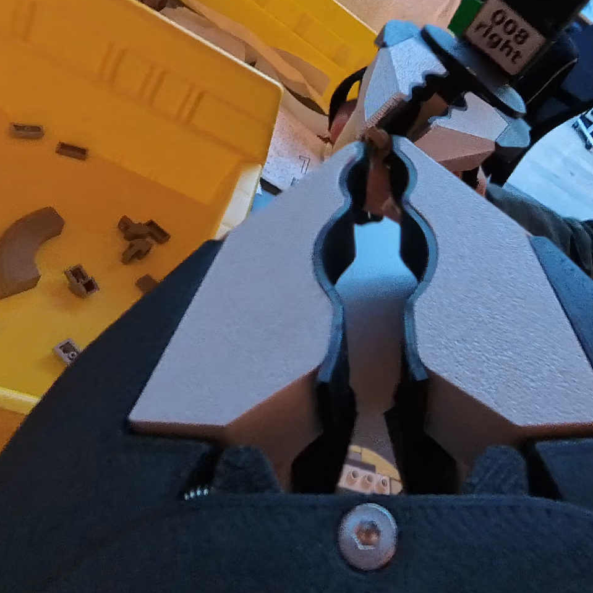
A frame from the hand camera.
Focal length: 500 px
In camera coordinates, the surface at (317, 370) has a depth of 7.5 cm.
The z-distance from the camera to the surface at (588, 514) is 5.3 cm.
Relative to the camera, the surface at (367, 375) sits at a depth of 33.9 cm.
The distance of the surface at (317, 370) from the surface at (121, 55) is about 27.1 cm.
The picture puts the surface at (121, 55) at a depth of 27.9 cm.
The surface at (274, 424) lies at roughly 7.4 cm from the camera.
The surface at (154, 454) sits 7.1 cm from the camera.
